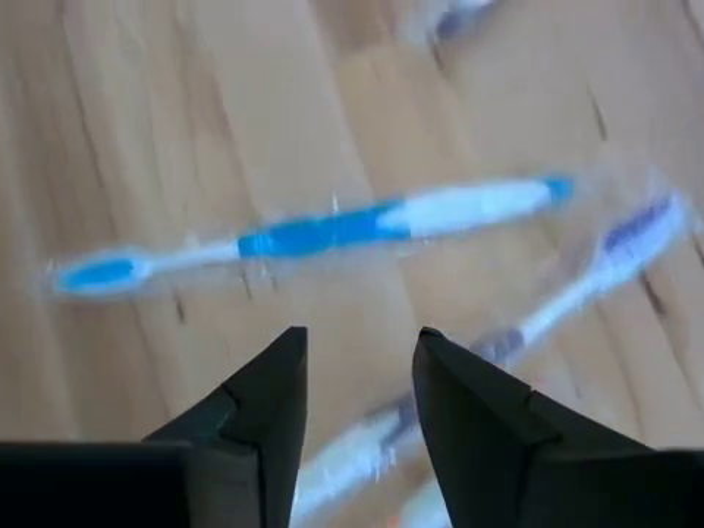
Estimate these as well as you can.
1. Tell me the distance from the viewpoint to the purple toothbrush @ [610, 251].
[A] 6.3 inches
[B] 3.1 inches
[A] 6.3 inches
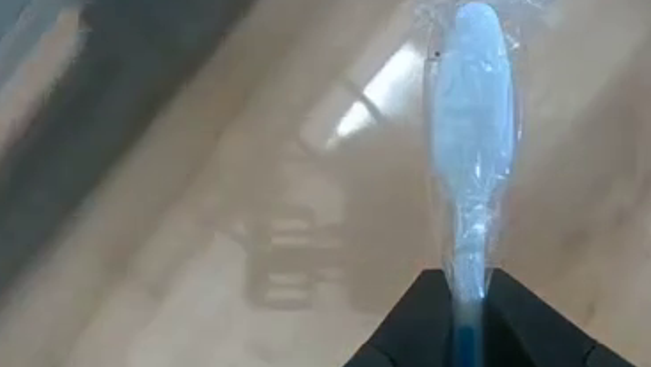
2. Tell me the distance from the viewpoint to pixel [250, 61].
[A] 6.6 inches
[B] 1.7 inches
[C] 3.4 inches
[A] 6.6 inches
